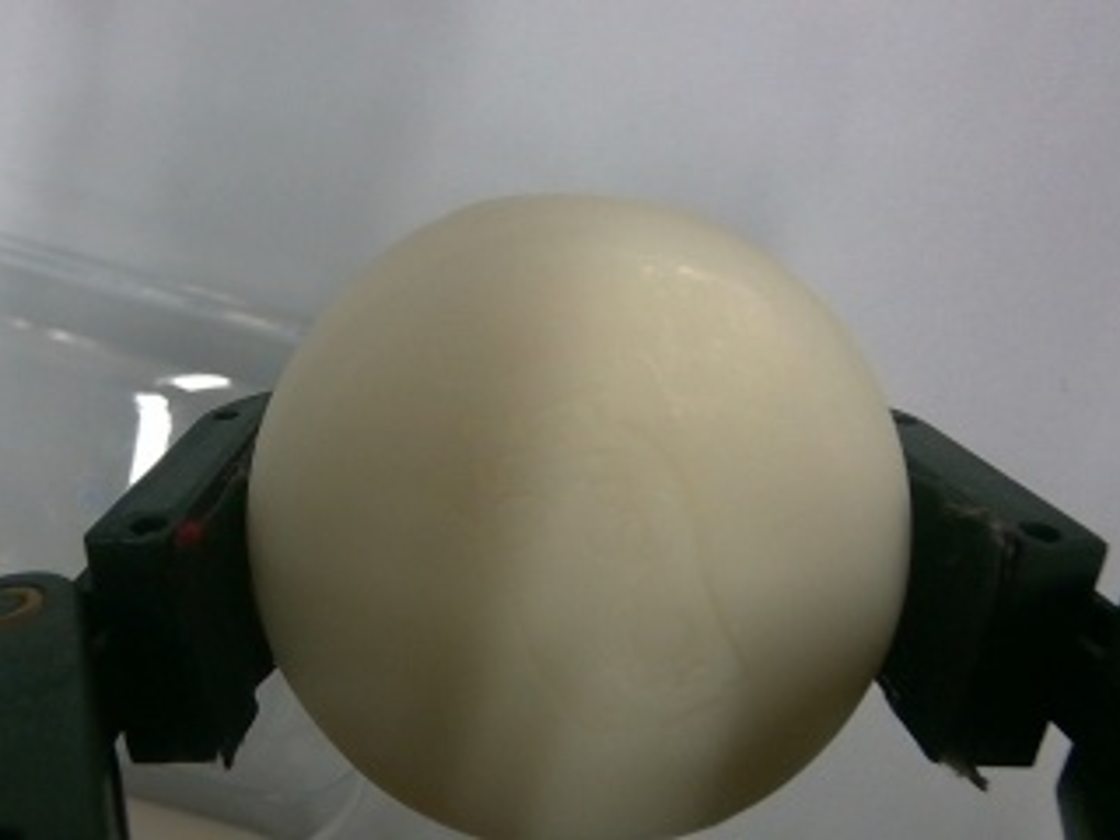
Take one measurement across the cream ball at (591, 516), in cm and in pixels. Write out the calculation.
True size ≈ 6.6 cm
Edge pixels: (250, 516), (908, 516)
Apparent size = 908 - 250 = 658 px
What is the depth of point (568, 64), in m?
0.130
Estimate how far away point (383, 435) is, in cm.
7.0
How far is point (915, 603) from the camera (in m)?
0.077
